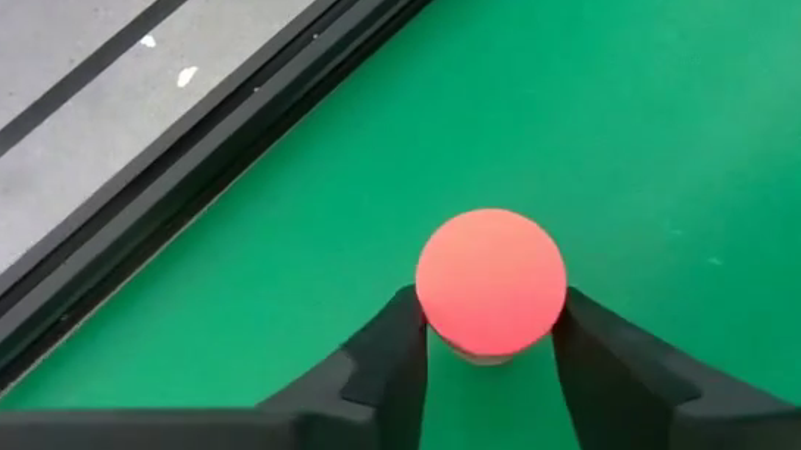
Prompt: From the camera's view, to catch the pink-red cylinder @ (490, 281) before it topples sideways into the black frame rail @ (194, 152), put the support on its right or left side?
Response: Left

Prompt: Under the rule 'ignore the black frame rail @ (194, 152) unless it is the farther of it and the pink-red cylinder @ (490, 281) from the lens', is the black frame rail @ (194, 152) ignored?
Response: No

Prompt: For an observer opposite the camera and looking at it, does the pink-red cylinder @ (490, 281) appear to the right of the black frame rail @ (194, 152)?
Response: No

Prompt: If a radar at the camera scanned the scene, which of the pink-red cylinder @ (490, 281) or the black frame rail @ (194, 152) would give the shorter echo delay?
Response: The pink-red cylinder

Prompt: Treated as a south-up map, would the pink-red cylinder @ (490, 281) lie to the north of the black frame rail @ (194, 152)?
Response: Yes

